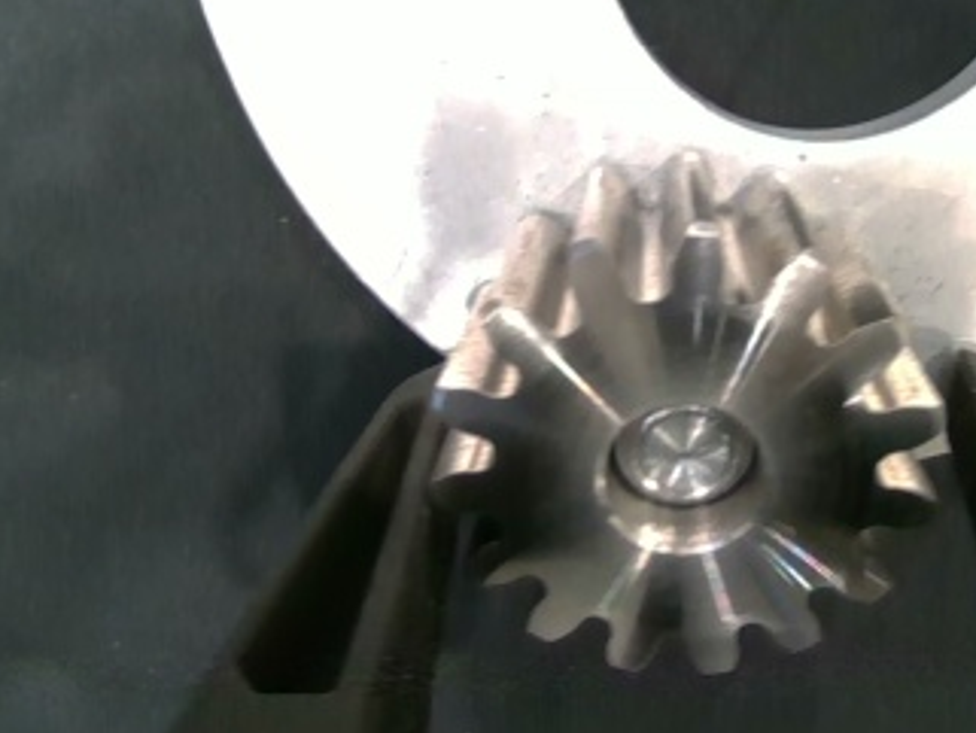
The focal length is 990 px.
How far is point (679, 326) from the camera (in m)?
0.092
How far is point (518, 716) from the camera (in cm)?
16.2
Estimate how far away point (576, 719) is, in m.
0.162
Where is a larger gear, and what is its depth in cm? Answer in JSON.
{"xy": [685, 402], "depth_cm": 9.5}
